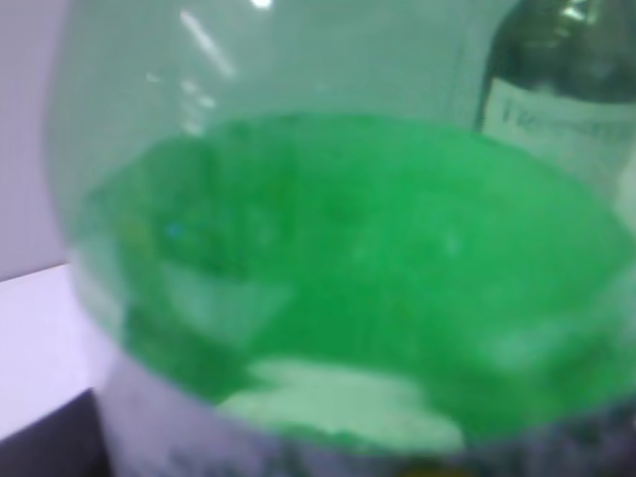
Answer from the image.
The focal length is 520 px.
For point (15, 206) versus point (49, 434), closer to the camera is point (49, 434).
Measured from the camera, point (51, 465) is 6.5cm away.
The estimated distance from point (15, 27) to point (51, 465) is 19.3cm.
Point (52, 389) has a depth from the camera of 16.6cm.
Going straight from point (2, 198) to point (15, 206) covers 0.6cm.
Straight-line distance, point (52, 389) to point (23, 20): 14.0cm.
